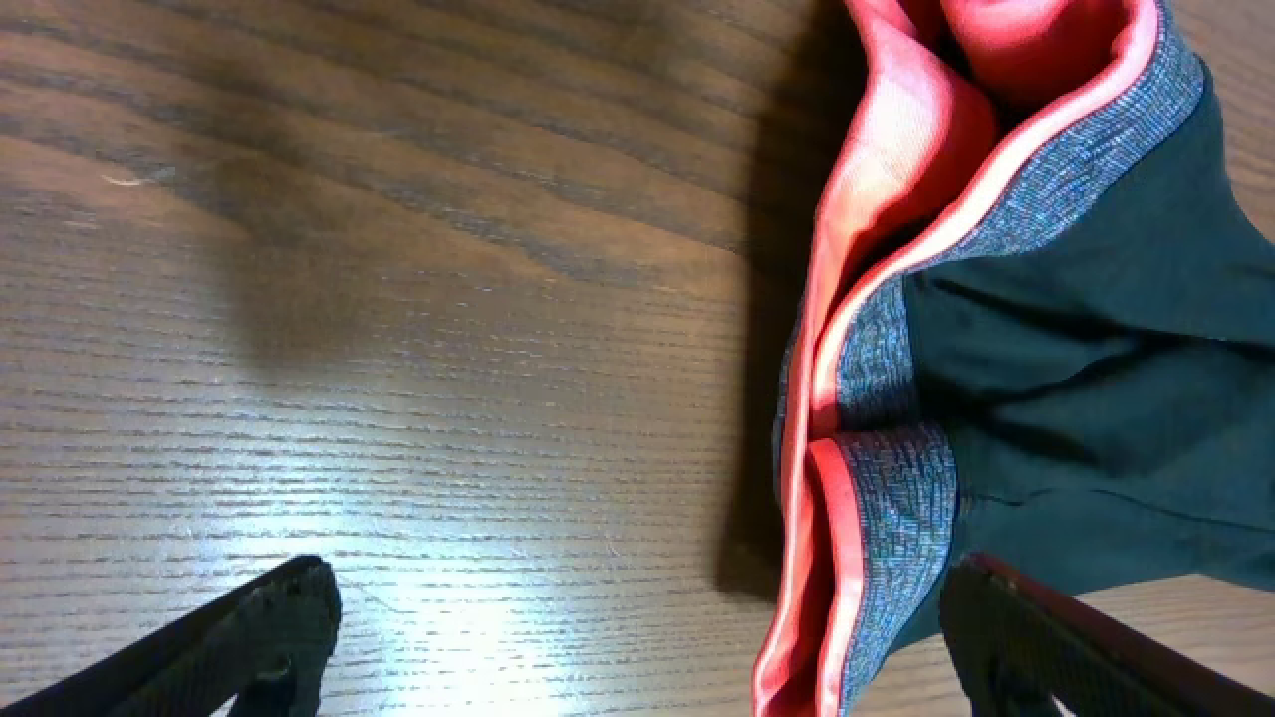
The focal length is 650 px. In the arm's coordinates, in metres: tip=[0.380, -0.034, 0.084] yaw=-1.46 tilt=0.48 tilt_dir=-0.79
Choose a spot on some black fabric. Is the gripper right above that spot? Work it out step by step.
Black fabric: pixel (1096, 339)
Spot straight below the gripper: (510, 428)
Error right in the image ≈ 0.216 m
Error up in the image ≈ 0.019 m
Image right, in the arm's axes = (cos(yaw), sin(yaw)) = (cos(-1.46), sin(-1.46)) = (0.111, -0.994)
Image up, in the arm's axes = (-sin(yaw), cos(yaw)) = (0.994, 0.111)
Move = error right × image right + error up × image up = 0.216 × (0.111, -0.994) + 0.019 × (0.994, 0.111) = (0.043, -0.213) m
New position = tip + move = (0.380, -0.034) + (0.043, -0.213) = (0.423, -0.247) m
Distance to move = √(0.043² + (-0.213)²) = 0.217 m
Lined up (within 0.02 m)? 0.217 ≥ 0.02, so no
